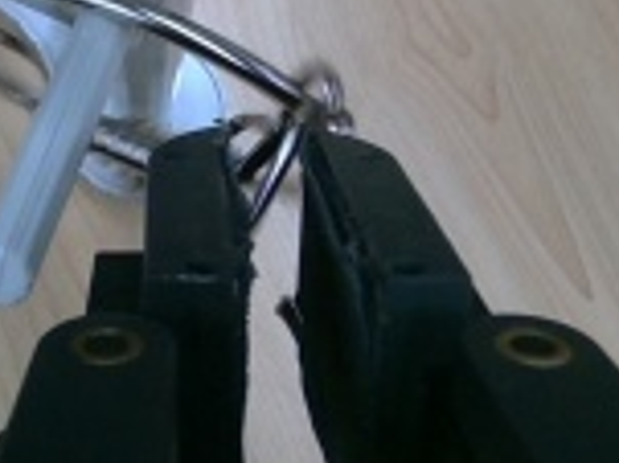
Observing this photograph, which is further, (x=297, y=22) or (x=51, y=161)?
(x=297, y=22)

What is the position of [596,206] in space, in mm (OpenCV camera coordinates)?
(101, -10, 336)

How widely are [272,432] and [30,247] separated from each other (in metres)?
0.231

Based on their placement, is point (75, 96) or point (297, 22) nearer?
point (75, 96)

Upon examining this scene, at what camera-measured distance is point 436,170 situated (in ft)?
1.069

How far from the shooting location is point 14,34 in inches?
11.71

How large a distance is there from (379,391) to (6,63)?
256mm

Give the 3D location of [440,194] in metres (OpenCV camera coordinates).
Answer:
(0.045, -0.014, 0.326)

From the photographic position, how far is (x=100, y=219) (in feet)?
0.993

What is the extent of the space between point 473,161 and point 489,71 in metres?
0.034

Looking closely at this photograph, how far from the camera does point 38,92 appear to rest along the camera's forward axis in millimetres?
300

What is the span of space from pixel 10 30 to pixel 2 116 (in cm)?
3.0

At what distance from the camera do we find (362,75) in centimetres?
32.1

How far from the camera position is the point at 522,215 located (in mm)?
331

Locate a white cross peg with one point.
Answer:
[47,165]

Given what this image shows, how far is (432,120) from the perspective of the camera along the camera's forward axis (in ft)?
1.069

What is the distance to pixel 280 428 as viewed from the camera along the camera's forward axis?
314 millimetres
